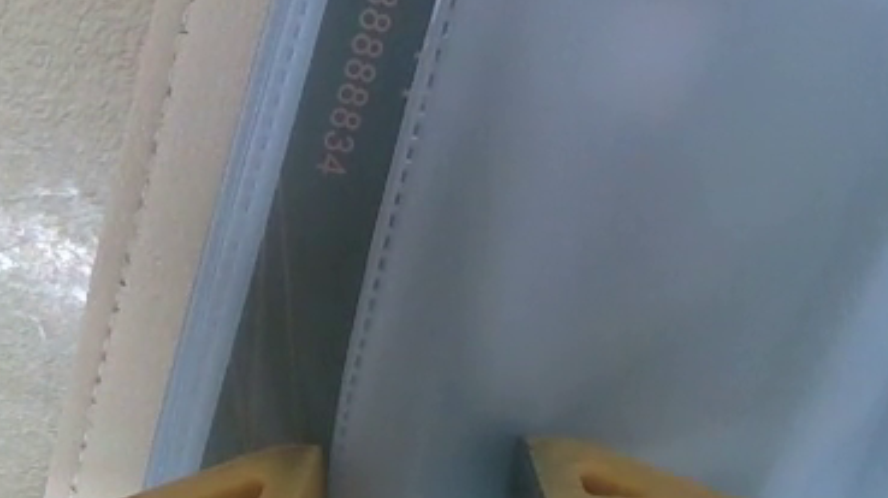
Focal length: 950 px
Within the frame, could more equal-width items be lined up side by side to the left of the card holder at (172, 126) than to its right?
No
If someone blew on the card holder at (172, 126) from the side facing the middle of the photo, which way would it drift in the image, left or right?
Left
